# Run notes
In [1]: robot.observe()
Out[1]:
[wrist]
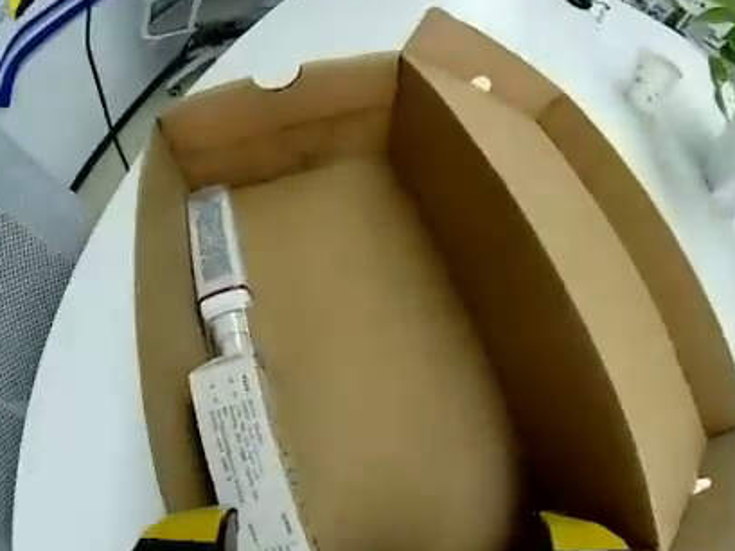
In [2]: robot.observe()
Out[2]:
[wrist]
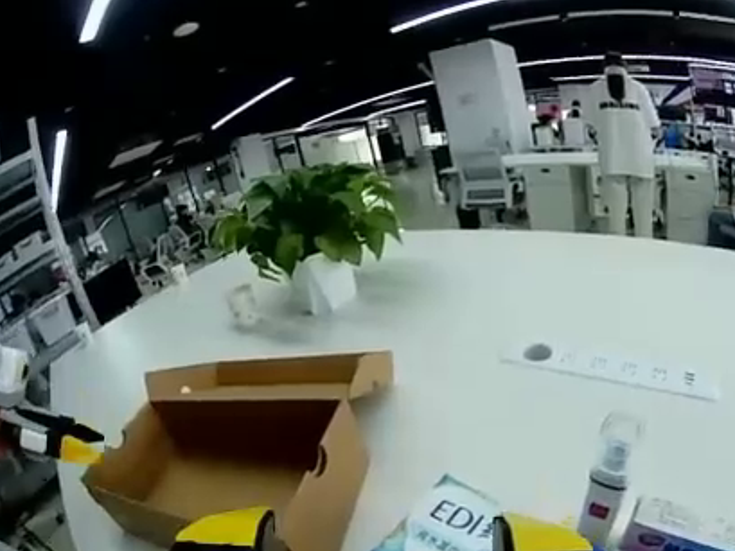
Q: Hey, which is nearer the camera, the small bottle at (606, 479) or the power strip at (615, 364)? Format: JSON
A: {"value": "small bottle"}
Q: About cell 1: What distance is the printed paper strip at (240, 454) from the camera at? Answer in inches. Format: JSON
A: {"value_in": 5}
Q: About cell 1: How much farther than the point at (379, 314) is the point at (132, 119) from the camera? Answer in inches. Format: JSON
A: {"value_in": 54}
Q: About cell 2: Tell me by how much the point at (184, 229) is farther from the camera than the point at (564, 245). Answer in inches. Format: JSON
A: {"value_in": 186}
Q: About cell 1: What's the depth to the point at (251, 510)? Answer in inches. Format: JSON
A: {"value_in": 4}
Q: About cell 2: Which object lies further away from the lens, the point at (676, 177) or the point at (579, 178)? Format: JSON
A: {"value": "point at (579, 178)"}
